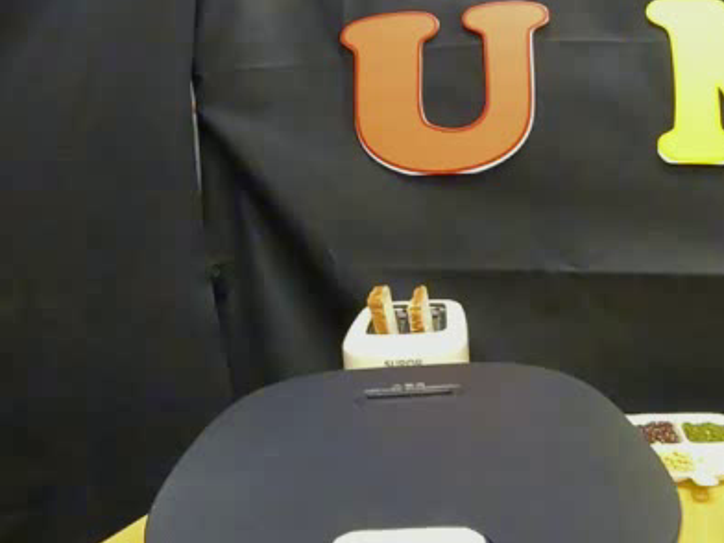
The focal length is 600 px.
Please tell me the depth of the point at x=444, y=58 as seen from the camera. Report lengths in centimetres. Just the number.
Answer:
84.9
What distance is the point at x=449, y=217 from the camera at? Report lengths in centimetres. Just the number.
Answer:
86.8
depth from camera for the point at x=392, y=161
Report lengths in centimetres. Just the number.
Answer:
89.0
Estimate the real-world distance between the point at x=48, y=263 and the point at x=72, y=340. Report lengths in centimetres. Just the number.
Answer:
13.7
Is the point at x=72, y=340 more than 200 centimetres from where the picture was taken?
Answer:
No
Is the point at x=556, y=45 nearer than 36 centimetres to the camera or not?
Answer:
No
